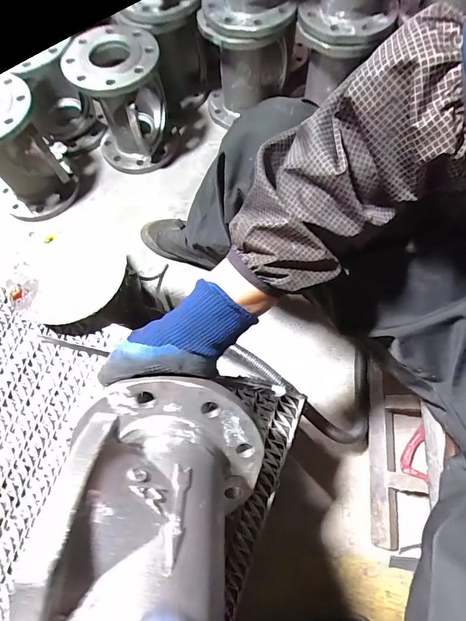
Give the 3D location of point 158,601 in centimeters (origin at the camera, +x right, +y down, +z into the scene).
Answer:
(-4.2, 16.6, 20.1)

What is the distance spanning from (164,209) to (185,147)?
18.2cm

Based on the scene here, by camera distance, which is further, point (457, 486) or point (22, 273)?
point (22, 273)

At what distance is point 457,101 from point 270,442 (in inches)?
15.00

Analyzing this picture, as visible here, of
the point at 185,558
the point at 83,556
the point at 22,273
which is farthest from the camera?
the point at 22,273

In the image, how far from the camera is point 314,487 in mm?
600

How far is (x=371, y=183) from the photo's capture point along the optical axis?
10.14 inches

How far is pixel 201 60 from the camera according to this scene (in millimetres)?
937

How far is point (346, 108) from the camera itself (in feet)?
0.749

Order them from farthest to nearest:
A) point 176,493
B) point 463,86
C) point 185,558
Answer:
point 176,493 > point 185,558 > point 463,86

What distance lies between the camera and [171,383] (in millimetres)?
325

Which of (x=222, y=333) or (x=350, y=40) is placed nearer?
(x=222, y=333)

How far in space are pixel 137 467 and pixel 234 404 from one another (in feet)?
0.347

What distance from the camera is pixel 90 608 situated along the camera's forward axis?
0.196 metres

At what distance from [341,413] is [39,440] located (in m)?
0.487

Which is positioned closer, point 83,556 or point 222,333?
point 83,556

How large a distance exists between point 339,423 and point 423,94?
0.557 m

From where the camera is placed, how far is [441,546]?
11.88 inches

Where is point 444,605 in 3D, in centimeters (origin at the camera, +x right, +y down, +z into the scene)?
(15.7, 21.9, 26.2)

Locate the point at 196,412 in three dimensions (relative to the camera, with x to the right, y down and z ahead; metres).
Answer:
(-0.035, 0.098, 0.338)

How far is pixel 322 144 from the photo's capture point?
0.801ft

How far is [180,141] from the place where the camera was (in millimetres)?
909

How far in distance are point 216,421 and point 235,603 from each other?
211mm
